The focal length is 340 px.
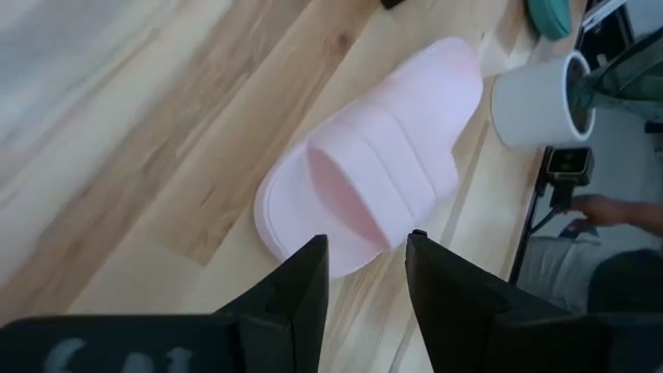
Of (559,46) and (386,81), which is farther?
(559,46)

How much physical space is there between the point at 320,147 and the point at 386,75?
0.133m

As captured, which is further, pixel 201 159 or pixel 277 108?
pixel 277 108

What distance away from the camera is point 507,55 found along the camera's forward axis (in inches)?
16.23

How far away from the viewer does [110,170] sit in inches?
6.47

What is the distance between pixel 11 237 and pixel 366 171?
170 mm

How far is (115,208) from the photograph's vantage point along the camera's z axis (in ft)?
0.544

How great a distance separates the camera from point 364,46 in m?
0.269

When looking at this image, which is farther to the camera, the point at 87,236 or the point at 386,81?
the point at 386,81

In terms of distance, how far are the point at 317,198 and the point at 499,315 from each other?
0.165 metres

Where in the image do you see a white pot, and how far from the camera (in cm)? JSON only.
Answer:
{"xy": [539, 98], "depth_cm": 34.9}

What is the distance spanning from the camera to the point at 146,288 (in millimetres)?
175

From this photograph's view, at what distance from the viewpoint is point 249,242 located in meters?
0.210

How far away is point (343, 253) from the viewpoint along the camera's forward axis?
0.229m

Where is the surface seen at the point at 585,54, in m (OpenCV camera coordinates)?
(0.457, -0.246, 0.603)

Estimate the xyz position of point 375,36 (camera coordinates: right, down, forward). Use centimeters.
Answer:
(3.4, -12.7, 27.8)

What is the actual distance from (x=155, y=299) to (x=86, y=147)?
0.085m

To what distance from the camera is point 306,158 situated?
20.5 centimetres
